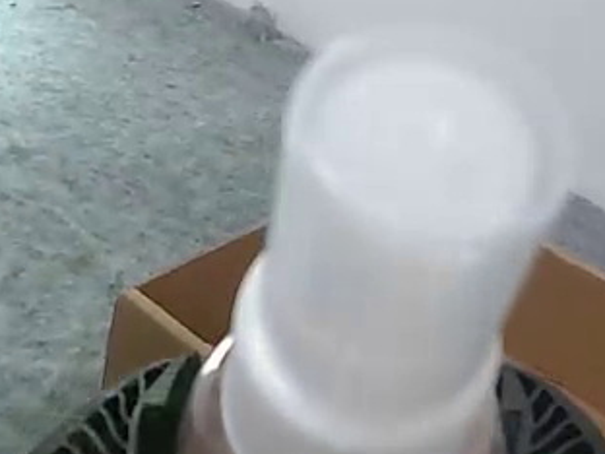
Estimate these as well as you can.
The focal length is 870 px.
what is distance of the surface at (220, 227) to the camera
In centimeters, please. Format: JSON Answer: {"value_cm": 43.9}
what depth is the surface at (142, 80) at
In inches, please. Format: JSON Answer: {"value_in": 21.2}
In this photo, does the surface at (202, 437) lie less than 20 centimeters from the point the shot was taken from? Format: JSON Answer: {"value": true}
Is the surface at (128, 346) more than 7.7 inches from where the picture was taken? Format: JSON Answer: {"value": true}
